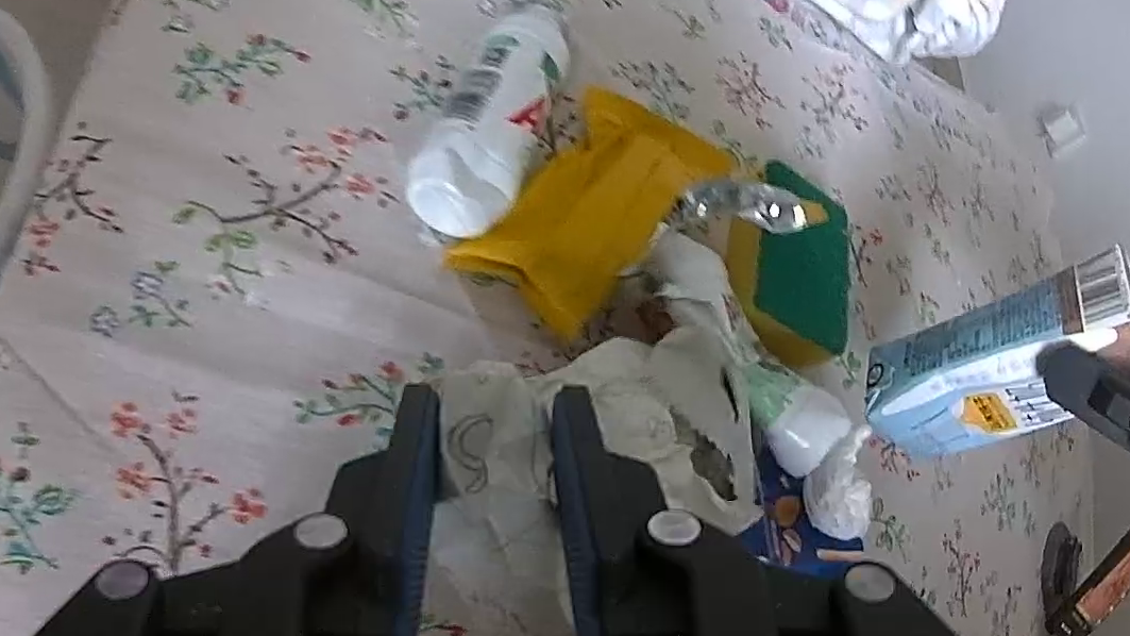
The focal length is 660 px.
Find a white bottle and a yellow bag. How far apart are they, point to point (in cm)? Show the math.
White bottle: pixel (490, 130), depth ~ 22.5 cm
Yellow bag: pixel (596, 215), depth ~ 23.7 cm
Offset across the image ~ 4.8 cm
Depth offset = 23.7 - 22.5 = 1.2 cm
Distance = sqrt(offset across the image**2 + depth offset**2) = sqrt(4.8**2 + 1.2**2) = 4.9 cm
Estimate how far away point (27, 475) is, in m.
0.146
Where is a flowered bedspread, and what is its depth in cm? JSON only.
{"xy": [224, 236], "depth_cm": 20.4}
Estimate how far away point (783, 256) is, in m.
0.268
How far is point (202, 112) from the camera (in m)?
0.220
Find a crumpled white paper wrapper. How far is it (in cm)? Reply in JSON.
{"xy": [501, 481], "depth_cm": 10.3}
